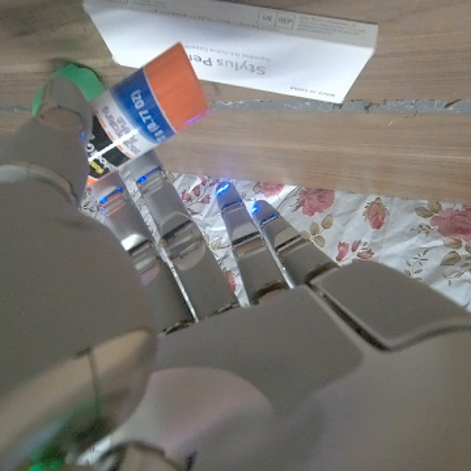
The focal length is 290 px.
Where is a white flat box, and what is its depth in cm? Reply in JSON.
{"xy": [236, 38], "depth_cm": 19.1}
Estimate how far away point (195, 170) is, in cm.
57.9
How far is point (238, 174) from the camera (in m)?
0.539
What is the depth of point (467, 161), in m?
0.307
